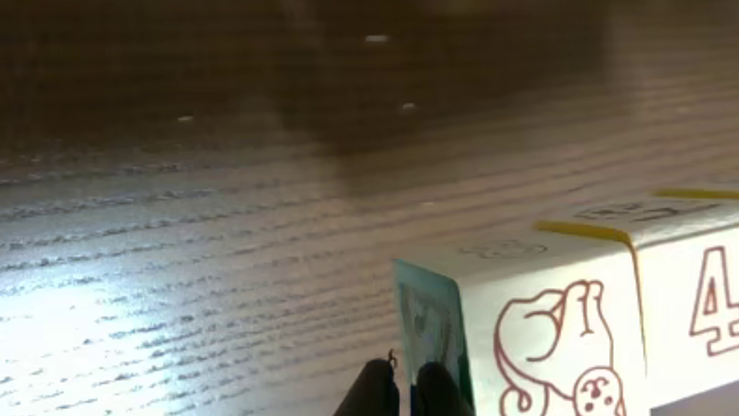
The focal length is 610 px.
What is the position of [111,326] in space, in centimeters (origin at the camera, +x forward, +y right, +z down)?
(12.5, -5.1, 2.3)

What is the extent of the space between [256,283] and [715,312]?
91mm

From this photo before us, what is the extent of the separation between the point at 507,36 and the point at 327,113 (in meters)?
0.052

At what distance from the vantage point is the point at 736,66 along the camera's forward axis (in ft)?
0.652

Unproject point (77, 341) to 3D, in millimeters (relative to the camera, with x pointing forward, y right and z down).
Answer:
(123, -57, 26)

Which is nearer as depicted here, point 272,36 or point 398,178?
point 272,36

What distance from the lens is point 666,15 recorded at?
0.573 feet

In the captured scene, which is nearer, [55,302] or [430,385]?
[430,385]

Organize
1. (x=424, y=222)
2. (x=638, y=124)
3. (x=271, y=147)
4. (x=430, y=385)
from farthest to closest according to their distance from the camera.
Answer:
(x=638, y=124)
(x=424, y=222)
(x=271, y=147)
(x=430, y=385)

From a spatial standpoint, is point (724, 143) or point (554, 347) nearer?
point (554, 347)

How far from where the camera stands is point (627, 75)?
17.4cm

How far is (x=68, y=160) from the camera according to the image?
112 millimetres

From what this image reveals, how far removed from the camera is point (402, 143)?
0.144m

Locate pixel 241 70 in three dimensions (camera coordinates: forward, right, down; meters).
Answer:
(0.121, -0.025, -0.027)

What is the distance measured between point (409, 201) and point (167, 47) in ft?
0.218

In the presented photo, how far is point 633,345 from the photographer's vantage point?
91mm

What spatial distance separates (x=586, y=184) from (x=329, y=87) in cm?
9.1

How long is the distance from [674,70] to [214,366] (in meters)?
0.158

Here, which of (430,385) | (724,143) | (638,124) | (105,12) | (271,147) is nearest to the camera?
(430,385)

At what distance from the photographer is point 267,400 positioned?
14.9 cm

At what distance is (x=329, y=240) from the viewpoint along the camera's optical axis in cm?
14.3

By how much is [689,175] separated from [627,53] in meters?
0.060

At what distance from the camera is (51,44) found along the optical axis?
105 mm
